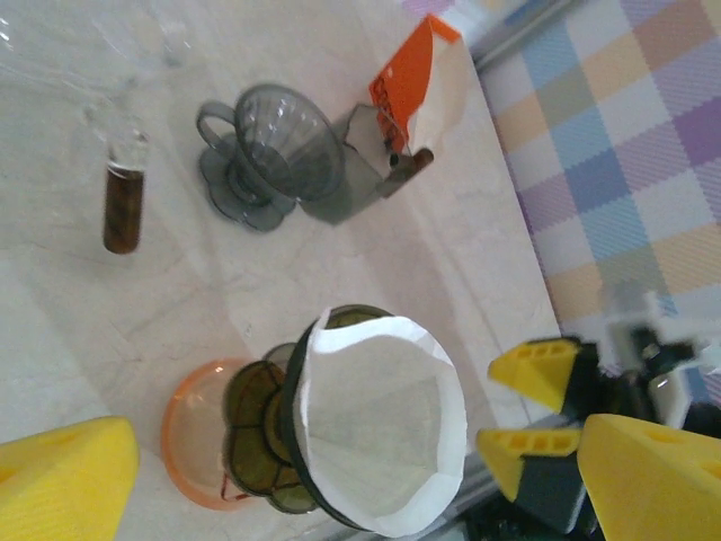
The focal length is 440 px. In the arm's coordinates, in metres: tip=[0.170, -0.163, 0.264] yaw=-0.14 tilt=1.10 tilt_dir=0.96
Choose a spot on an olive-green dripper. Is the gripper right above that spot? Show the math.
Olive-green dripper: pixel (255, 434)
Going straight down, the gripper lands at: (76, 473)
Gap right in the picture ≈ 0.066 m
Gap up in the picture ≈ 0.019 m
Picture right, in the arm's axes = (cos(yaw), sin(yaw)) = (cos(-0.14), sin(-0.14)) = (0.990, -0.140)
Picture up, in the arm's axes = (-sin(yaw), cos(yaw)) = (0.140, 0.990)
Move = gap right × picture right + gap up × picture up = 0.066 × (0.990, -0.140) + 0.019 × (0.140, 0.990) = (0.068, 0.010) m
New position = tip + move = (0.170, -0.163) + (0.068, 0.010) = (0.238, -0.153) m
Distance to move = √(0.068² + 0.010²) = 0.069 m
Lined up (within 0.02 m)? 0.069 ≥ 0.02, so no
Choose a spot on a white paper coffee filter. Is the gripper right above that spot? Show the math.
White paper coffee filter: pixel (384, 428)
Going straight down, the gripper lands at: (76, 473)
Gap right in the picture ≈ 0.111 m
Gap up in the picture ≈ 0.021 m
Picture right, in the arm's axes = (cos(yaw), sin(yaw)) = (cos(-0.14), sin(-0.14)) = (0.990, -0.140)
Picture up, in the arm's axes = (-sin(yaw), cos(yaw)) = (0.140, 0.990)
Move = gap right × picture right + gap up × picture up = 0.111 × (0.990, -0.140) + 0.021 × (0.140, 0.990) = (0.113, 0.005) m
New position = tip + move = (0.170, -0.163) + (0.113, 0.005) = (0.283, -0.158) m
Distance to move = √(0.113² + 0.005²) = 0.113 m
Lined up (within 0.02 m)? 0.113 ≥ 0.02, so no
